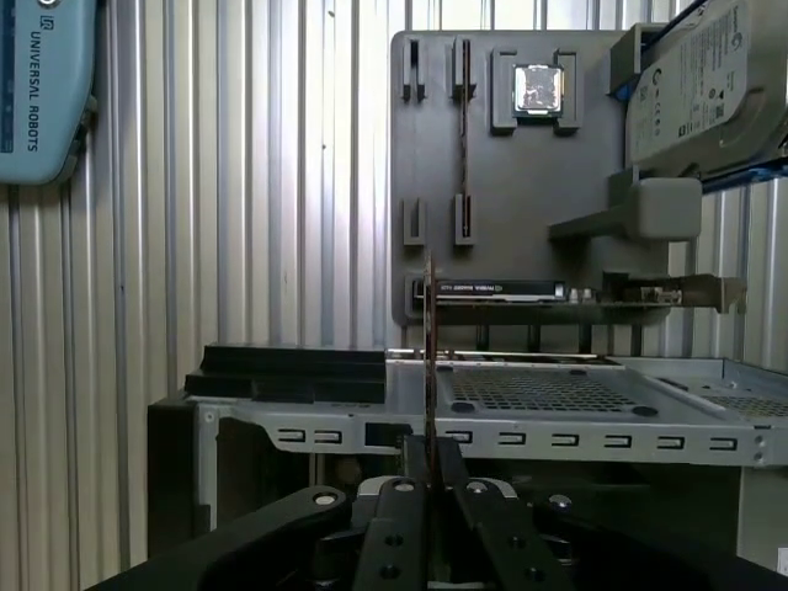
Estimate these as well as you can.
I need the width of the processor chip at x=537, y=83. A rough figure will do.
0.03 meters
